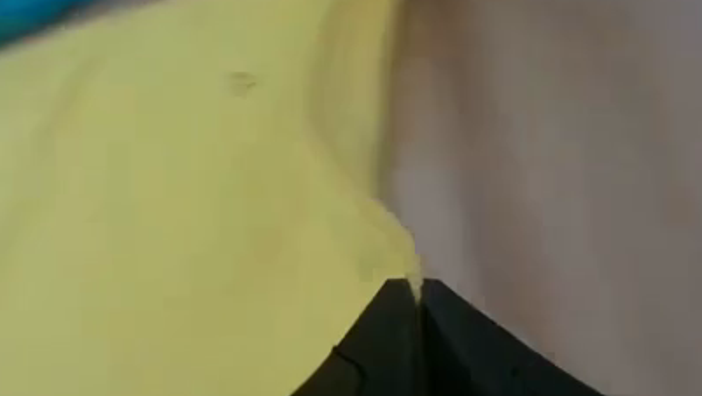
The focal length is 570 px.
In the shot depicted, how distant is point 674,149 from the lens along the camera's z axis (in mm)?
196

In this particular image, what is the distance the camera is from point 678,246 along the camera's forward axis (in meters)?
0.175

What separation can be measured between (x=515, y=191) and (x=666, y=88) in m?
0.073

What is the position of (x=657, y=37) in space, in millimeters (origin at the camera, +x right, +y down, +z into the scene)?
(126, -66, 229)

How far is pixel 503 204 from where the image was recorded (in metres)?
0.202

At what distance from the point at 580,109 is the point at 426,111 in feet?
0.201

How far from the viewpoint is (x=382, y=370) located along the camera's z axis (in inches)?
2.70

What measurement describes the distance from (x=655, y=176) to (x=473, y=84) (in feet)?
0.273

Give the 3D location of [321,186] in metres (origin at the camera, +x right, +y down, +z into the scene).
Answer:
(-0.012, -0.004, 0.227)

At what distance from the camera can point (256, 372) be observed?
188mm

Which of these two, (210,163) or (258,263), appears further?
(210,163)

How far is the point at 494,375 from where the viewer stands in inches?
2.65

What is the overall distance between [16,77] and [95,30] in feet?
0.178

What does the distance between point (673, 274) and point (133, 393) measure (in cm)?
18.2

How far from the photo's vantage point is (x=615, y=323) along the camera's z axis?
0.166 metres

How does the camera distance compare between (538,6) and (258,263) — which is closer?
(258,263)

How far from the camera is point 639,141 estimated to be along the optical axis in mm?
202

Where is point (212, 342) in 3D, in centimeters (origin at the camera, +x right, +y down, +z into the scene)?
(-4.9, 5.1, 20.0)

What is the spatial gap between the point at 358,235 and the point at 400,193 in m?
0.024

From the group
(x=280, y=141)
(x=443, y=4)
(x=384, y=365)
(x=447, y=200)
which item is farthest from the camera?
(x=443, y=4)

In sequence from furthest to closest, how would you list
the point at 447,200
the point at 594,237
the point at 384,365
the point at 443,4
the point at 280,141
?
1. the point at 443,4
2. the point at 280,141
3. the point at 447,200
4. the point at 594,237
5. the point at 384,365

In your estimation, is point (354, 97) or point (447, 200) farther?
point (354, 97)

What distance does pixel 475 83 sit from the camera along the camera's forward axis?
242 mm
